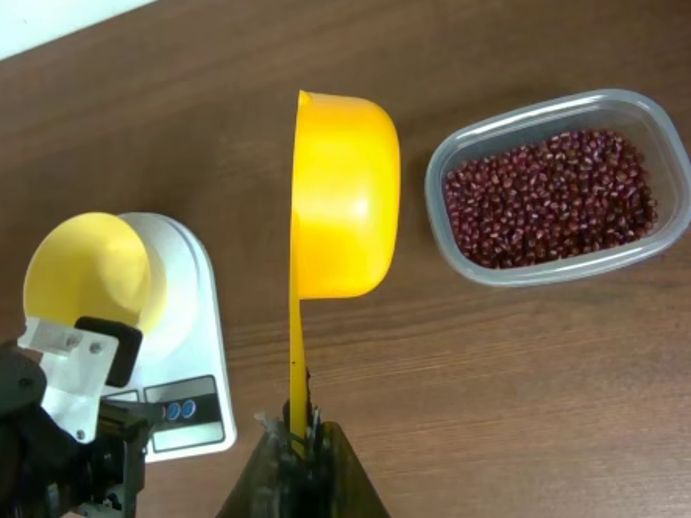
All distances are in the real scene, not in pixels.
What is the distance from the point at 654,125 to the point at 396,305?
0.22 metres

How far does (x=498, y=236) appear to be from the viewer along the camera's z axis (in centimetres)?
37.5

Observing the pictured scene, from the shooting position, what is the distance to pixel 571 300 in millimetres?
396

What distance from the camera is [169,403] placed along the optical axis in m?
0.42

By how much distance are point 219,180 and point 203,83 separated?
0.11 m

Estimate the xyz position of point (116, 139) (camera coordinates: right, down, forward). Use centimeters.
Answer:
(-24.4, -12.7, 52.3)

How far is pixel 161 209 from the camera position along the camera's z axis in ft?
1.61

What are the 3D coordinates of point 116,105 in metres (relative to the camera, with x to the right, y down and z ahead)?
(-0.249, -0.167, 0.534)

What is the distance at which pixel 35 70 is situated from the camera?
1.875 feet

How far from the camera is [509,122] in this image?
0.37m

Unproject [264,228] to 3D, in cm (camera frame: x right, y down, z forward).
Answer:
(-7.5, -2.8, 46.3)

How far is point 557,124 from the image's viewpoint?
368 millimetres

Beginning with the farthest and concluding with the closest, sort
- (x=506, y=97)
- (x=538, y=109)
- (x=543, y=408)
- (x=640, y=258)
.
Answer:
(x=506, y=97)
(x=543, y=408)
(x=538, y=109)
(x=640, y=258)

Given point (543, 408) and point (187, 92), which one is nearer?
point (543, 408)

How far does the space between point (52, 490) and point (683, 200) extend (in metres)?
0.42

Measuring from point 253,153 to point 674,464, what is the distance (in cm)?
41.6

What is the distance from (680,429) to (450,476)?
0.16 m

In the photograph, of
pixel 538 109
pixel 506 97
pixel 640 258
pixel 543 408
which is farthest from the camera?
pixel 506 97

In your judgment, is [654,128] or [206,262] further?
[206,262]

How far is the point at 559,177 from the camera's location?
376 mm

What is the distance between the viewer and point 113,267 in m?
0.44

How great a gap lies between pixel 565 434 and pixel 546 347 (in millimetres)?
63

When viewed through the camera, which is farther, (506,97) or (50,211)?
(50,211)
